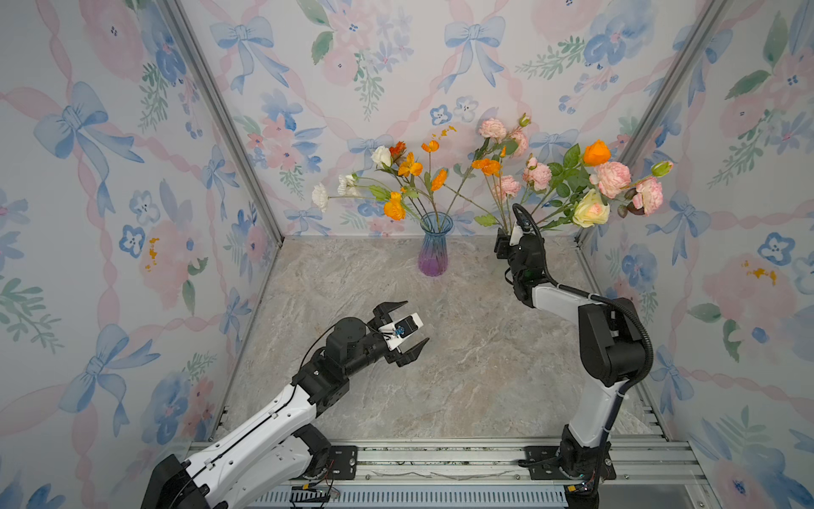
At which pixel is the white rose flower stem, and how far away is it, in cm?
(382, 155), 83.8 cm
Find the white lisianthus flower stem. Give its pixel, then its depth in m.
(350, 185), 0.813 m
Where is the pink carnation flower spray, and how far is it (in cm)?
(517, 144), 91.0 cm
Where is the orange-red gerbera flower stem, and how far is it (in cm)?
(397, 153), 88.3 cm
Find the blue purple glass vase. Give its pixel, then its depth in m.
(433, 261), 1.083 m
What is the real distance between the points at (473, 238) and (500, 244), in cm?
37.3
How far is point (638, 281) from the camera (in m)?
0.966
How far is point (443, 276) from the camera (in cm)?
112.0
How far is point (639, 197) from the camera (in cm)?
62.5
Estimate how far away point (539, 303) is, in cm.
73.1
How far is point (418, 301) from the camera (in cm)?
105.6
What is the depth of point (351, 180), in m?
0.722
